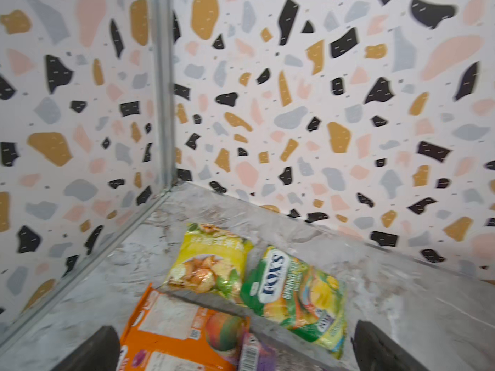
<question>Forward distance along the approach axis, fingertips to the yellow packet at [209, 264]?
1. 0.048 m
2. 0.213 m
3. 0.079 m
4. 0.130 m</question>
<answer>2.</answer>
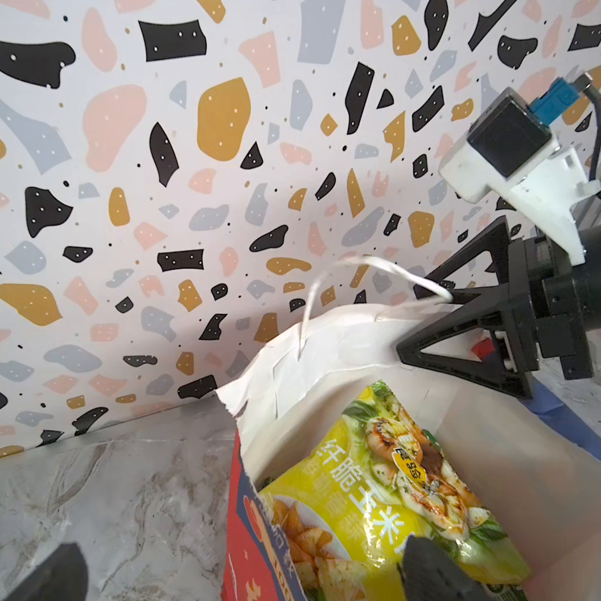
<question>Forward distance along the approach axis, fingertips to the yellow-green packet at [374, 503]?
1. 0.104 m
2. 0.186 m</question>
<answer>1.</answer>
